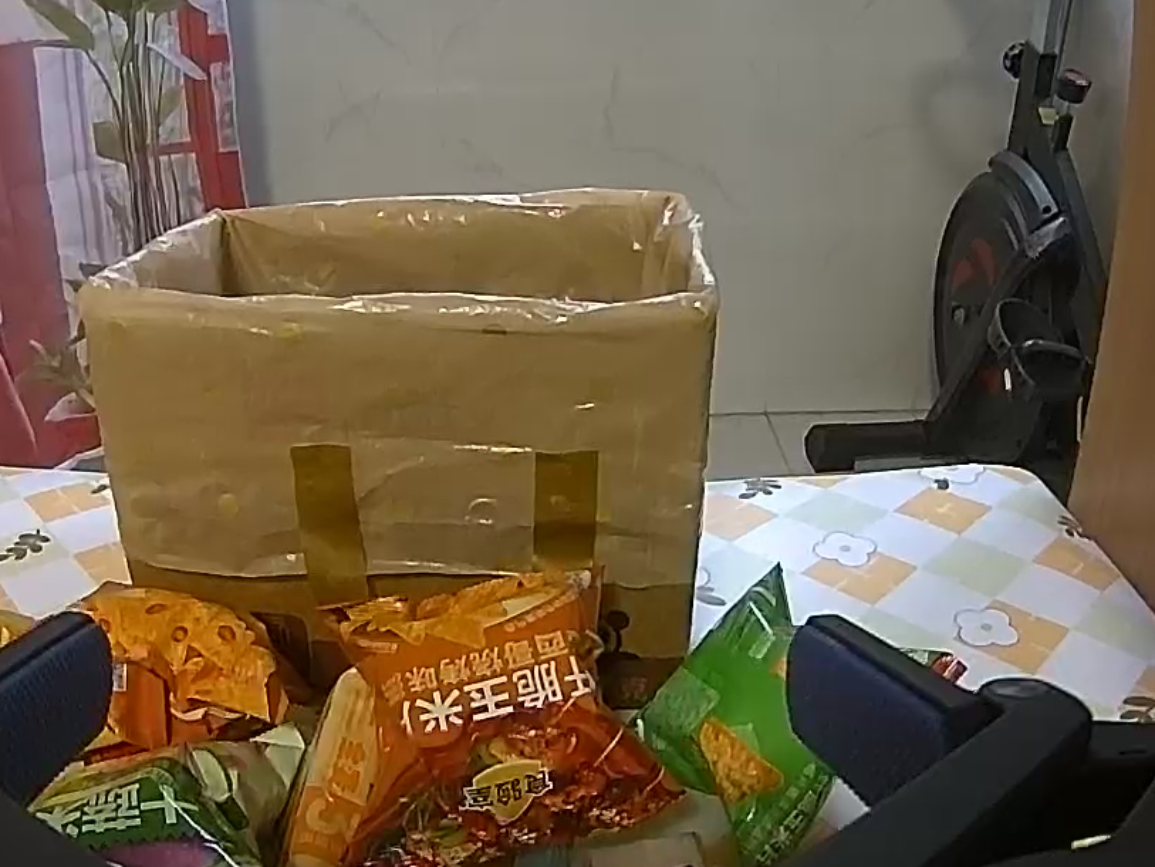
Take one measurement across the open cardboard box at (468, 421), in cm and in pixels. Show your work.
True span ≈ 29.1 cm
Edges: (95, 389), (706, 442)
Span in the image = sqrt((706 - 95)^2 + (442 - 389)^2) = 613 px
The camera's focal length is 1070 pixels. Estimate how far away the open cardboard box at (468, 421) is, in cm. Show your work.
Depth = focal length * true span / span in the image = 1070 * 29.1 / 613 = 50.8 cm
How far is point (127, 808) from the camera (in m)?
0.348
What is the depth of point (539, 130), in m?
1.843
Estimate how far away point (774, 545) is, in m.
0.672
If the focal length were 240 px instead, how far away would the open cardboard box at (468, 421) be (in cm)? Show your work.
Depth = focal length * true span / span in the image = 240 * 29.1 / 613 = 11.4 cm
